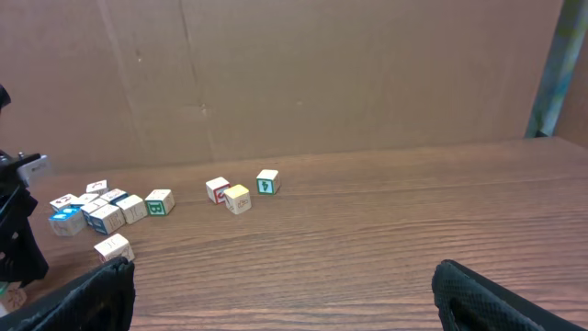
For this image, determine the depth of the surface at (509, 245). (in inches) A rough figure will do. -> approx. 14in
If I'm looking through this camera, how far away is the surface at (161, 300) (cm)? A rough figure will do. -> approx. 32cm
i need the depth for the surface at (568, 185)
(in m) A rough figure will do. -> approx. 0.45m
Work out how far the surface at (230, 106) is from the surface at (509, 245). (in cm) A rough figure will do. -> approx. 50cm
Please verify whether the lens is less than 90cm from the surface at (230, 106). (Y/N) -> Y
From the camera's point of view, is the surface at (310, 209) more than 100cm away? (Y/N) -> N
